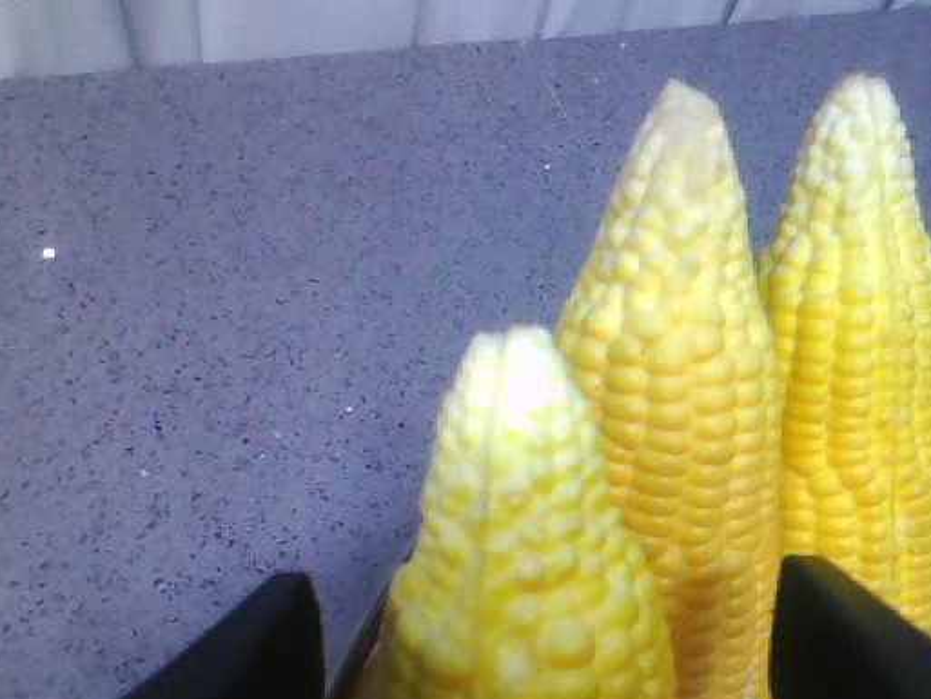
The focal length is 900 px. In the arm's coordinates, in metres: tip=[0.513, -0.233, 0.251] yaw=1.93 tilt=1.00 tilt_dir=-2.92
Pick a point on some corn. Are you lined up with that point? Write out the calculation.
Corn: at (523, 679)
Where the gripper would land if lowered straight down: (547, 623)
Error right in the picture ≈ -0.004 m
Error up in the picture ≈ -0.009 m
Picture right, in the arm's axes = (cos(yaw), sin(yaw)) = (cos(1.93), sin(1.93)) = (-0.352, 0.936)
Picture up, in the arm's axes = (-sin(yaw), cos(yaw)) = (-0.936, -0.352)
Move = error right × picture right + error up × picture up = -0.004 × (-0.352, 0.936) + (-0.009) × (-0.936, -0.352) = (0.010, -0.001) m
Goal = tip + move = (0.513, -0.233) + (0.010, -0.001) = (0.523, -0.234) m
Length of the move = √(0.010² + (-0.001)²) = 0.010 m
Lined up (within 0.02 m)? 0.010 < 0.02, so yes
